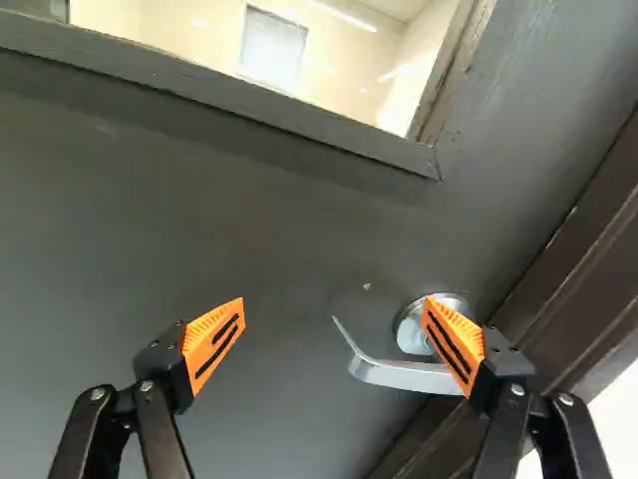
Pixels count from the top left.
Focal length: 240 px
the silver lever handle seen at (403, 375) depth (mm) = 188
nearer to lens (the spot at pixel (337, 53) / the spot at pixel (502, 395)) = spot at pixel (502, 395)
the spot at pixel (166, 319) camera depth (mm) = 223
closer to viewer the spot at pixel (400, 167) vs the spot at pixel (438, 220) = spot at pixel (400, 167)
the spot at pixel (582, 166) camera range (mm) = 191
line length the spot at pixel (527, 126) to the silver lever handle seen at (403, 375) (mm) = 213
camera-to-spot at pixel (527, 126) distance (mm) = 174
